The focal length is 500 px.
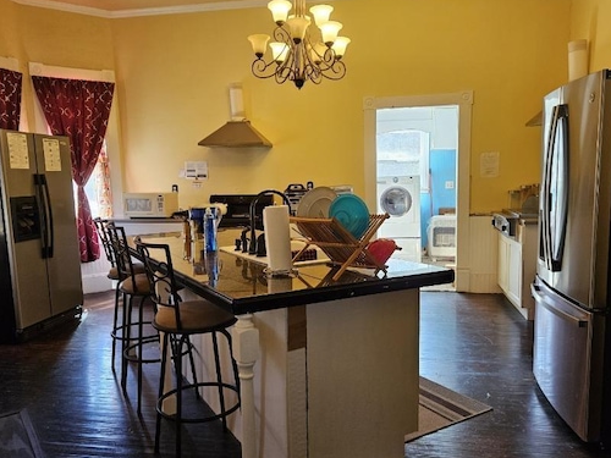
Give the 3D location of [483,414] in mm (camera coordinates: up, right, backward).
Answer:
(-980, 938, -2639)

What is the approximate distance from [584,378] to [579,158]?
1.02 metres

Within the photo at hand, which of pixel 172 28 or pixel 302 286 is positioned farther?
pixel 172 28

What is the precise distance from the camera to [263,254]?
249cm

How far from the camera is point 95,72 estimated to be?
18.0 ft

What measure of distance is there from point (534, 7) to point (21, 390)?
538 centimetres

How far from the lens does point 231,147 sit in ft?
18.2

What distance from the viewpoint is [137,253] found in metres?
2.64

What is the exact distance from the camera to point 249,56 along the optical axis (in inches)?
216

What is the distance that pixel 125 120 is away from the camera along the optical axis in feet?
18.8

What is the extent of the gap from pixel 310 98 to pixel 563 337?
3727 mm

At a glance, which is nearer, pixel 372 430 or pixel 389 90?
pixel 372 430

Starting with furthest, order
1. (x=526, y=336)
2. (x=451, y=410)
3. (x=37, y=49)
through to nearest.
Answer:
(x=37, y=49) > (x=526, y=336) > (x=451, y=410)

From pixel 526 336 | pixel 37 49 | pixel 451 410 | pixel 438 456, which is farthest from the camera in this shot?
pixel 37 49

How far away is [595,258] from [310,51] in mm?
2493

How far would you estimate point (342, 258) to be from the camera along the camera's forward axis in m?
2.07

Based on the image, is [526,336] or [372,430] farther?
[526,336]

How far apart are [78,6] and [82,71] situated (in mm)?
665

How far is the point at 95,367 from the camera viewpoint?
134 inches

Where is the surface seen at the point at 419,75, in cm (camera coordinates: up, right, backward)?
(158, 118, -519)

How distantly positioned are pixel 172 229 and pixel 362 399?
3.62 meters

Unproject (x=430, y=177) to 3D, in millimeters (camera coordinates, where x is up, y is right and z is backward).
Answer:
(773, 1890, -7593)

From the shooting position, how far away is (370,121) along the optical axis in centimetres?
533
